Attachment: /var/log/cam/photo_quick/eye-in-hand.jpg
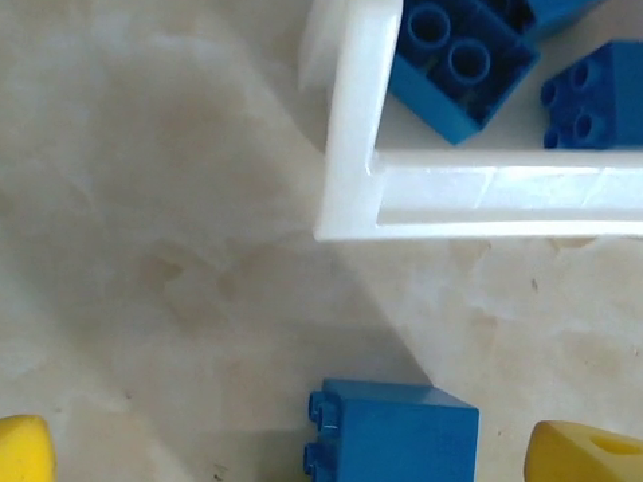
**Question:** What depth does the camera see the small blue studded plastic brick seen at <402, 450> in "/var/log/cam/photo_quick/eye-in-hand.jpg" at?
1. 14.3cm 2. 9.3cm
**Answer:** 1. 14.3cm

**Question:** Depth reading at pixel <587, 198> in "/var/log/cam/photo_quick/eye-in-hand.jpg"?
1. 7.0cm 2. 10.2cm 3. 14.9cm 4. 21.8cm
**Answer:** 3. 14.9cm

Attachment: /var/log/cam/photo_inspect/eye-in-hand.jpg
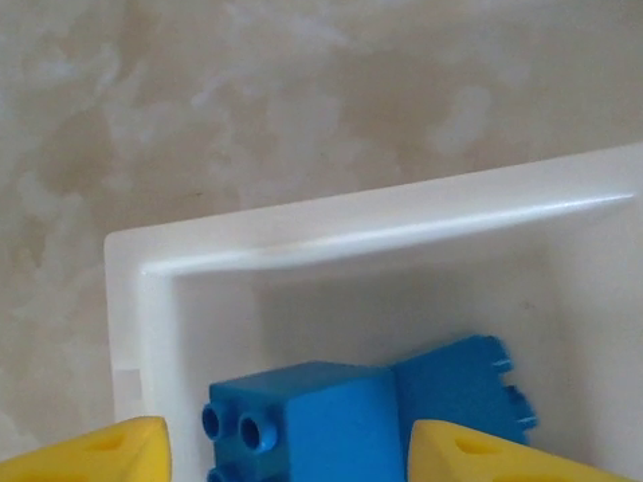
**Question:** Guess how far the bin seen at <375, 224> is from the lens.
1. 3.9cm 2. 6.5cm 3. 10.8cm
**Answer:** 3. 10.8cm

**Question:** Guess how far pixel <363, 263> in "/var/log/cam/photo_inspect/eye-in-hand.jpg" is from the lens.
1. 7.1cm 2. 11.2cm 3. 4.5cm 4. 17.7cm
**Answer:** 4. 17.7cm

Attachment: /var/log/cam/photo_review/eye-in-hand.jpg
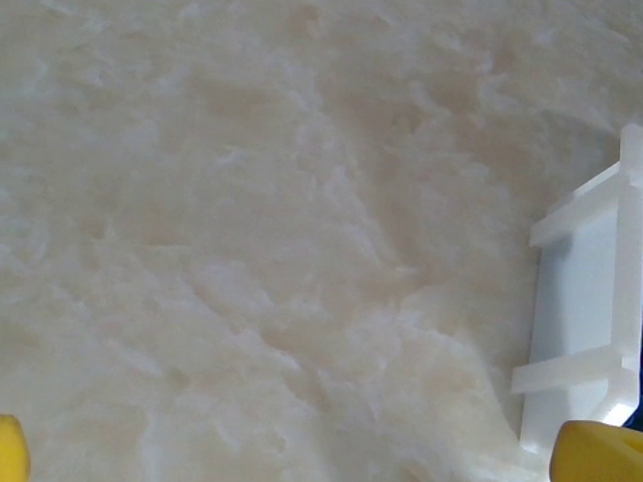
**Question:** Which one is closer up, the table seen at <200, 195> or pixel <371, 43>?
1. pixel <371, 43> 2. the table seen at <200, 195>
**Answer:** 2. the table seen at <200, 195>

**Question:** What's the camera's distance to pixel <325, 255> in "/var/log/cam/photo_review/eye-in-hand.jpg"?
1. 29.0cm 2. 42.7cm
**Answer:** 1. 29.0cm

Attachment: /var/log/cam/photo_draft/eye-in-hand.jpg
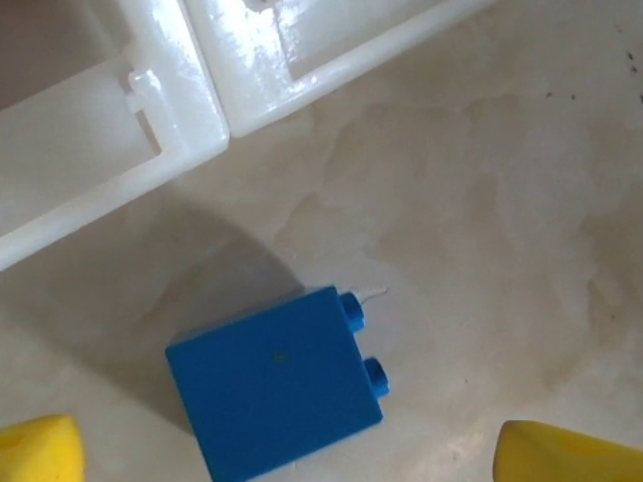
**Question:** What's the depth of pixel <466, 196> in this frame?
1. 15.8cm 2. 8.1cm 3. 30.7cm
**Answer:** 1. 15.8cm

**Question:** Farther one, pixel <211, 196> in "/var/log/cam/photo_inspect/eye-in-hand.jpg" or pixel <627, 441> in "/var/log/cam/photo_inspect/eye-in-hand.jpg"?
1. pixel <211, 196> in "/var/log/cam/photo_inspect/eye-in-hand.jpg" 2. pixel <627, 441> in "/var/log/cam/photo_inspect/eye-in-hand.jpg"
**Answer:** 1. pixel <211, 196> in "/var/log/cam/photo_inspect/eye-in-hand.jpg"

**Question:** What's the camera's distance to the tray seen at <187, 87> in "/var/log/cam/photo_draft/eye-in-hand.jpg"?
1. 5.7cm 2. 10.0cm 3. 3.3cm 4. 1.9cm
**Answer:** 2. 10.0cm

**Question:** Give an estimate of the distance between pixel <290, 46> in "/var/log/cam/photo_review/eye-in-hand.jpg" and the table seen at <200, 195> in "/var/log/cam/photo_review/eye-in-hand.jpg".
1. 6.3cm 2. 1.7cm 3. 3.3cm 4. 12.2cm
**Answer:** 4. 12.2cm

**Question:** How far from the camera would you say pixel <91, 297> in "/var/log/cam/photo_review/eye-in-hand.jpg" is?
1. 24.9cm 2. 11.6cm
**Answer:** 1. 24.9cm

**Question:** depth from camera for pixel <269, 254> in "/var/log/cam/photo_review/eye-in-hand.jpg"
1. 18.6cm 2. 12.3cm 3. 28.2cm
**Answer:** 3. 28.2cm

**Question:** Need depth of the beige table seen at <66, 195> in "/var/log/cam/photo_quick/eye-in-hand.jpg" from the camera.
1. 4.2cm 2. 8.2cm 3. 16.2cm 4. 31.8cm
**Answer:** 3. 16.2cm

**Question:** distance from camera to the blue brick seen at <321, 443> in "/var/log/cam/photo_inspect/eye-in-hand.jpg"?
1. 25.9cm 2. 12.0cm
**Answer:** 2. 12.0cm

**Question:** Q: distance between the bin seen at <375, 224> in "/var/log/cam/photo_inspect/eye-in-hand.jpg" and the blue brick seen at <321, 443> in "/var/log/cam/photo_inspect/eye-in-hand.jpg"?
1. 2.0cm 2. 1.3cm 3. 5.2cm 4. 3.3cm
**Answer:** 3. 5.2cm

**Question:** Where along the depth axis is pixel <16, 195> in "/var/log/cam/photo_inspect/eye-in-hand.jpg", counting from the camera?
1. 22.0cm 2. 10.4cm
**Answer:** 1. 22.0cm

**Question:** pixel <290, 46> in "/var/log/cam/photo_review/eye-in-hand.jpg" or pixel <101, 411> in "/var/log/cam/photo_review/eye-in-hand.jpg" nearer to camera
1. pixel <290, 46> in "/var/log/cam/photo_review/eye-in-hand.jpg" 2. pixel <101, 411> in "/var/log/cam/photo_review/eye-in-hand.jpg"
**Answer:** 2. pixel <101, 411> in "/var/log/cam/photo_review/eye-in-hand.jpg"

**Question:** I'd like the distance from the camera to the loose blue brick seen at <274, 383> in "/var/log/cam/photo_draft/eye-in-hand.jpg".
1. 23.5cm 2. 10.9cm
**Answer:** 2. 10.9cm

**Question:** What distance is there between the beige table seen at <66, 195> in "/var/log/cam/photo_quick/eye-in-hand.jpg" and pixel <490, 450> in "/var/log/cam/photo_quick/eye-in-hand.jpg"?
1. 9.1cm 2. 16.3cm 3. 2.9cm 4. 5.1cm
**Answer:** 2. 16.3cm

